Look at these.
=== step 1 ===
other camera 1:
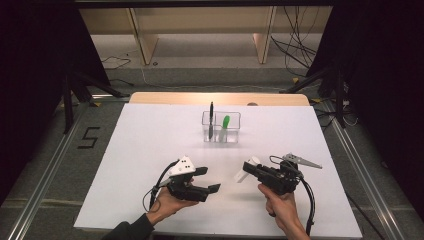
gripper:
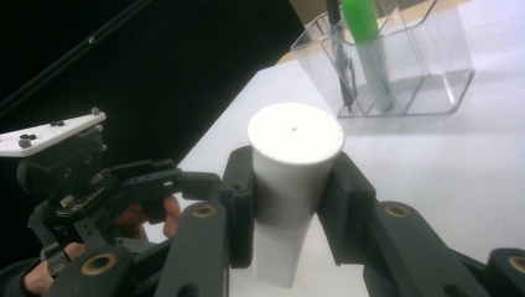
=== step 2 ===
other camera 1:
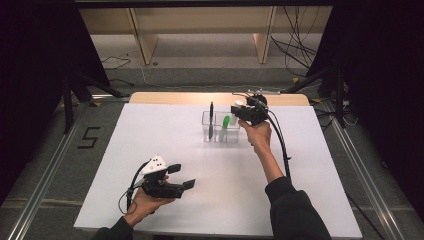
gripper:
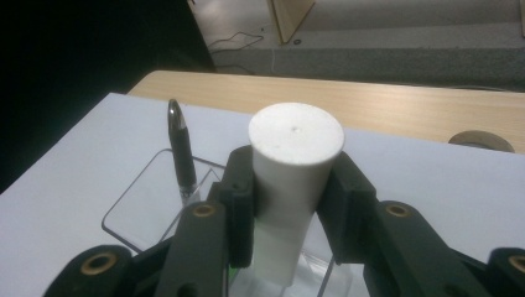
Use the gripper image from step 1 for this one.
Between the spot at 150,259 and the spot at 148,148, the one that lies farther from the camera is the spot at 148,148.
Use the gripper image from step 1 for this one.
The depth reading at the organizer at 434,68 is 20.1 cm.
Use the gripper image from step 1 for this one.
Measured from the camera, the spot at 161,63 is 119.7 cm away.
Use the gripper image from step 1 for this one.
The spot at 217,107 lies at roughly 132.0 cm from the camera.
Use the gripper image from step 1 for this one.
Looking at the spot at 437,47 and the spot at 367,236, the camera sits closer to the spot at 367,236.
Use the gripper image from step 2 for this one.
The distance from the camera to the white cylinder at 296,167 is 7.2 cm.
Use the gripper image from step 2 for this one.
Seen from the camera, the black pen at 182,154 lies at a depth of 14.8 cm.
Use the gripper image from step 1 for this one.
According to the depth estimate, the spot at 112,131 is 108.2 cm from the camera.
